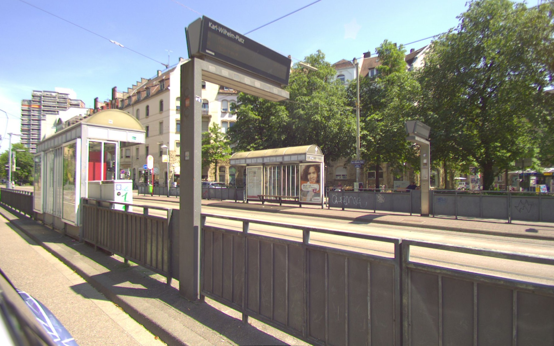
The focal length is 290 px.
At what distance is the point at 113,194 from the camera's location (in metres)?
5.10

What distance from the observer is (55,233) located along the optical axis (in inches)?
297

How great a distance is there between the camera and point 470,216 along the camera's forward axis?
31.2 feet

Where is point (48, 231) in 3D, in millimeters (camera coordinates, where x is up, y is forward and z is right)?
(-1589, 7920, -6167)

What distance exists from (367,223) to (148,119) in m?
47.1

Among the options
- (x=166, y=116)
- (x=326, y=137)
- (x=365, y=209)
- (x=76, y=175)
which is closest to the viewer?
(x=76, y=175)

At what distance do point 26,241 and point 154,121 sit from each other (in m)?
43.7

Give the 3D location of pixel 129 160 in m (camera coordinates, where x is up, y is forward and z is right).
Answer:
(2.06, 53.07, -26.39)

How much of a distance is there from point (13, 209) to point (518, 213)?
19.8 meters

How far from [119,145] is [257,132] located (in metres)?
23.9

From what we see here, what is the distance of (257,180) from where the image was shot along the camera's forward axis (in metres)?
16.2

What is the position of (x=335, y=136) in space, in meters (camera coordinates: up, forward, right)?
(2.71, 22.77, 4.95)

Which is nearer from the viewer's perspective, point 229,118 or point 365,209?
point 365,209

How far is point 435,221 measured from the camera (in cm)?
909

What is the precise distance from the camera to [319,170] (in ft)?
44.0

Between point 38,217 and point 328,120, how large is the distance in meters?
19.2

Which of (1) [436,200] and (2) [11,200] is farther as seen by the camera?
(2) [11,200]

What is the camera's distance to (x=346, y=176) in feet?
160

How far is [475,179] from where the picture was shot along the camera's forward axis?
44629 millimetres

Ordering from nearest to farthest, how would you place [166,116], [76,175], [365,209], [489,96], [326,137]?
1. [76,175]
2. [365,209]
3. [489,96]
4. [326,137]
5. [166,116]

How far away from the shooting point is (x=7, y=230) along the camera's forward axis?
874 cm

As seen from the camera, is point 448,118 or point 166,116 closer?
point 448,118

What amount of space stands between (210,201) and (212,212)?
5369 millimetres
